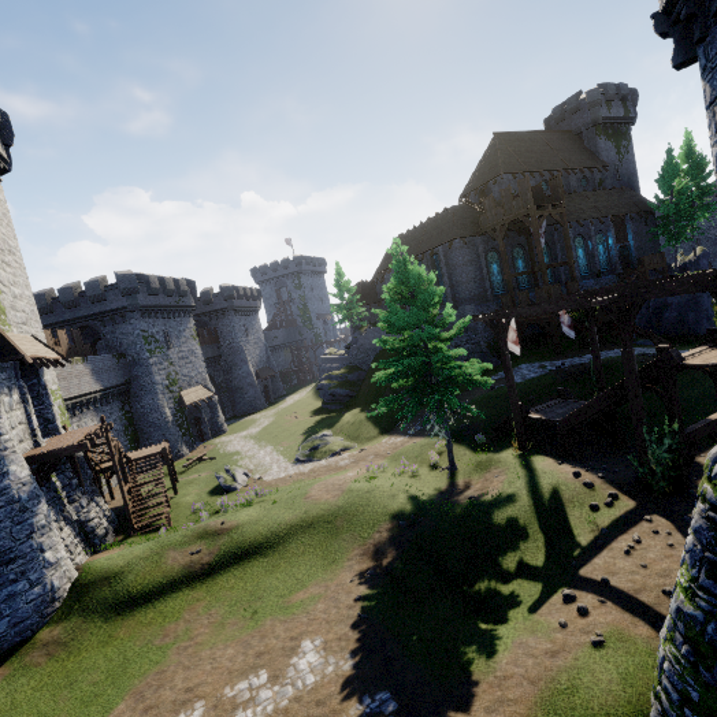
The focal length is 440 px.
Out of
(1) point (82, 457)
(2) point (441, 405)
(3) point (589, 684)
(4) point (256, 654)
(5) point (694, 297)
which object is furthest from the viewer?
(5) point (694, 297)

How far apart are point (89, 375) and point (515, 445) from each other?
99.3 ft

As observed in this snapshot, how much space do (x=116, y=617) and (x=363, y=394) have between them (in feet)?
96.8

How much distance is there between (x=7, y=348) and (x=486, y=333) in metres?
30.4

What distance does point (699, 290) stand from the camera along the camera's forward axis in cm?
1133

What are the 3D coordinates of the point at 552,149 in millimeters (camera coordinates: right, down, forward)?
(21242, -22770, 46124)

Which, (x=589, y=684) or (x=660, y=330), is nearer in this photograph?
(x=589, y=684)

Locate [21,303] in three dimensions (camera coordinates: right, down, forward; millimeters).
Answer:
(-16117, -2683, 22361)

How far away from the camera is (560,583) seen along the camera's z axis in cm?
1144

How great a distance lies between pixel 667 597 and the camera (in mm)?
9767

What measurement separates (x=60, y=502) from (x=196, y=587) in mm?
9009

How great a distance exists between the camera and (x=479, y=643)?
1042 centimetres

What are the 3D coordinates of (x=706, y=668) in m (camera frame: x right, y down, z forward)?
(4.36, 3.87, 5.18)

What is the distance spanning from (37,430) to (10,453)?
3115 mm

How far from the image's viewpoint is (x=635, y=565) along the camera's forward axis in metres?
11.0

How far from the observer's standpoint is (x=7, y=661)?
48.0 ft

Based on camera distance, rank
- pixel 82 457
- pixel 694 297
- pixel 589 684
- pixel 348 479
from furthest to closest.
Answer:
pixel 694 297 > pixel 82 457 > pixel 348 479 > pixel 589 684

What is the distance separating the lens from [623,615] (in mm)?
9592

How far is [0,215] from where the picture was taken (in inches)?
896

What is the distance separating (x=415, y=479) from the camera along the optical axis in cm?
2112

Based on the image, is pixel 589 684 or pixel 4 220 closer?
pixel 589 684

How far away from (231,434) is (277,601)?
3421 centimetres

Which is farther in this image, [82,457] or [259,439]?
[259,439]
